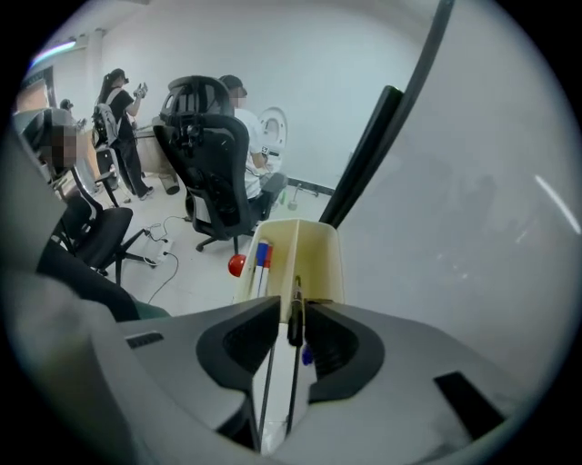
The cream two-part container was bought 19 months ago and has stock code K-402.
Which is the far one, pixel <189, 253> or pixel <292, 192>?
Pixel <292, 192> is further away.
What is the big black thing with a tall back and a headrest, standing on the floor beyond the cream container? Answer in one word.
Chair
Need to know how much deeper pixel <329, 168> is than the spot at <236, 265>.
Just about 59.1 inches.
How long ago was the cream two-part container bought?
19 months ago
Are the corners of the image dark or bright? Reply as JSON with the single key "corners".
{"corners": "dark"}
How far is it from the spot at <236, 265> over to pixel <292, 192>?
About 62.6 inches apart.
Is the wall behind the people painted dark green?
No, the wall is white.
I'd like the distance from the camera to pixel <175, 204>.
Approximately 44.5 inches.
